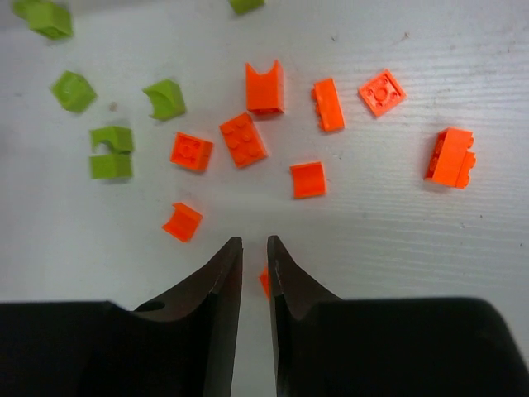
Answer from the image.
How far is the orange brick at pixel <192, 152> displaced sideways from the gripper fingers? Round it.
3 centimeters left
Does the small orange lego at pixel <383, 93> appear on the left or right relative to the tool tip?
right
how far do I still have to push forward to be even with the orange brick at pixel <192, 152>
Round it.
4 centimeters
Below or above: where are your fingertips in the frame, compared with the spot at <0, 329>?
above
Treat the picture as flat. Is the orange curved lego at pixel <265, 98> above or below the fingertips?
above
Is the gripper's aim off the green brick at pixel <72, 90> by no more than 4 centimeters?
no
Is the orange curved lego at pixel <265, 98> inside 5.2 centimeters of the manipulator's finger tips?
no
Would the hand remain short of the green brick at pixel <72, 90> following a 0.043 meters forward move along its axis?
yes
